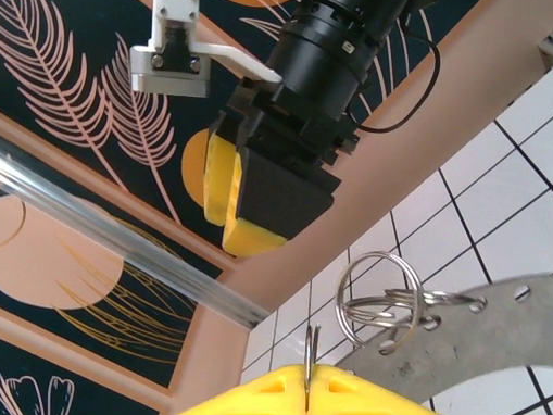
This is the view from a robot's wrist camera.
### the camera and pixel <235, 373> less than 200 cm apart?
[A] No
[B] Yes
B

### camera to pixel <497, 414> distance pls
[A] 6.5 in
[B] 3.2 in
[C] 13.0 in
C

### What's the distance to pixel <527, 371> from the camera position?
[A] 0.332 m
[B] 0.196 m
A

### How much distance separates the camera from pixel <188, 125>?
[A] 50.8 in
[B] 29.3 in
B

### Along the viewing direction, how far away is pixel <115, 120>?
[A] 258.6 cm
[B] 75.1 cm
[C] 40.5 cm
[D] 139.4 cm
B

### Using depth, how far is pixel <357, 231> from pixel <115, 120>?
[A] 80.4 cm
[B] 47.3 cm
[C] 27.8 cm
B

